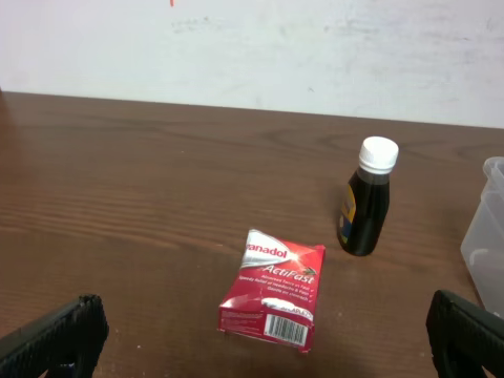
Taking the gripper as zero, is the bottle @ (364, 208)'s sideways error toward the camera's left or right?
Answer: right
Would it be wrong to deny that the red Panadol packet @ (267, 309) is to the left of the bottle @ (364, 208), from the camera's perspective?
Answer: yes
